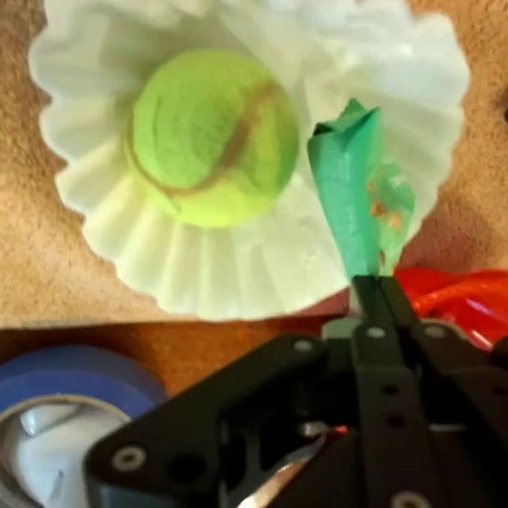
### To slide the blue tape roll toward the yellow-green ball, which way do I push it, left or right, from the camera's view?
Right

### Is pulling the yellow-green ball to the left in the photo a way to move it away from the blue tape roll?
No

